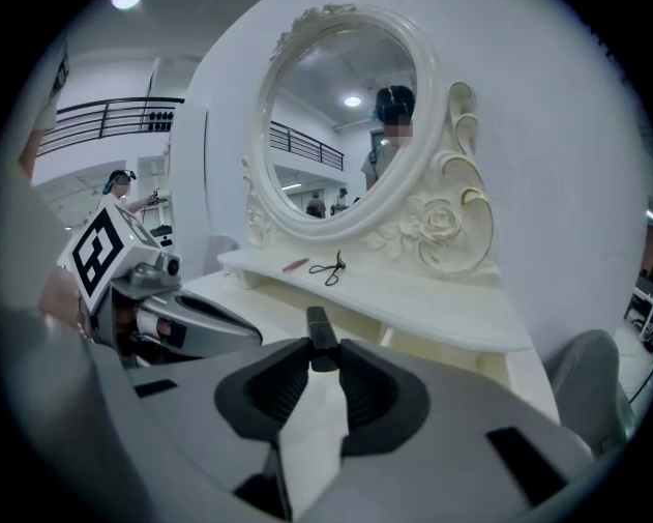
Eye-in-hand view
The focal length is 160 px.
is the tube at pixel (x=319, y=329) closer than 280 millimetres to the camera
yep
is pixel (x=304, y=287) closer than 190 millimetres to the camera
nope
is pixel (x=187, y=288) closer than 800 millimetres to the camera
yep
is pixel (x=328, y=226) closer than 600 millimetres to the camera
yep
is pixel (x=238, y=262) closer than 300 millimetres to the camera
nope
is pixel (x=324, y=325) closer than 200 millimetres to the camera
yep
